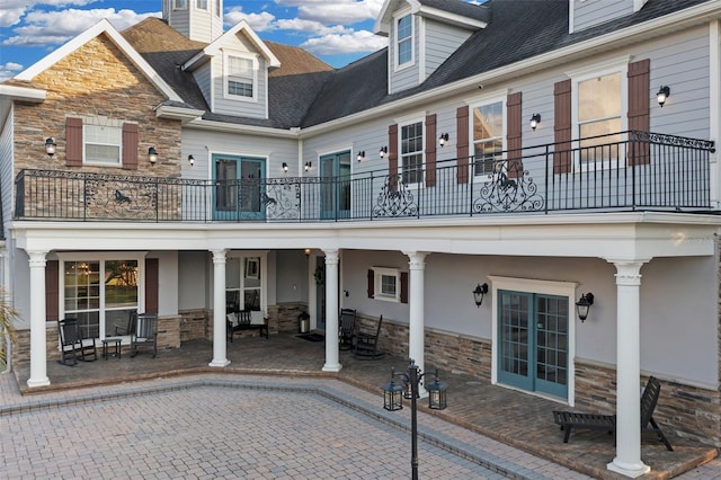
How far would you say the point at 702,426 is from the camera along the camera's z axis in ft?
25.8

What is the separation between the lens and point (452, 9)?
1320 centimetres

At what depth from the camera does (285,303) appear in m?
17.4

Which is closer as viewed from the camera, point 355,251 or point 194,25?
point 355,251

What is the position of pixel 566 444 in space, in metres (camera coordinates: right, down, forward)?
(2.99, 2.98, 7.86)

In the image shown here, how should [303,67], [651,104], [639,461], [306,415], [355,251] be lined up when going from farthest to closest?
1. [303,67]
2. [355,251]
3. [306,415]
4. [651,104]
5. [639,461]

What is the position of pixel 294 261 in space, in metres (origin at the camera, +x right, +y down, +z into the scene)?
(-2.16, 0.72, 17.69)

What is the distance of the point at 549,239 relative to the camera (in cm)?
791

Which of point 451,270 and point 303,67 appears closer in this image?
point 451,270

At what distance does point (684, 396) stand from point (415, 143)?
25.0ft

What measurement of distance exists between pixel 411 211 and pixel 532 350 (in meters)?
3.90

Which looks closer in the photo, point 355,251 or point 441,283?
point 441,283

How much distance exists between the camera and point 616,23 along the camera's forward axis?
9141 mm

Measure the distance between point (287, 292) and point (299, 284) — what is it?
0.45 m

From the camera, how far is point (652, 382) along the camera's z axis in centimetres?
780

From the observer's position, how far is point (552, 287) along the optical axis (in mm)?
10031

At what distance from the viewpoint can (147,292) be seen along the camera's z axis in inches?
572

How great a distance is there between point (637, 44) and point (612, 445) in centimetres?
621

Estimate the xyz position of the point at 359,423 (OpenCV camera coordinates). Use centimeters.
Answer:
(-1, 325, 959)

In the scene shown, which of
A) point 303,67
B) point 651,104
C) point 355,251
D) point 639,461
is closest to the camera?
point 639,461

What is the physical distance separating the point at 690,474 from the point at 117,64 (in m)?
14.7

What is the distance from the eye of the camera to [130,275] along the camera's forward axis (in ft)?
47.4

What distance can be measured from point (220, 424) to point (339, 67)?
14.1 metres
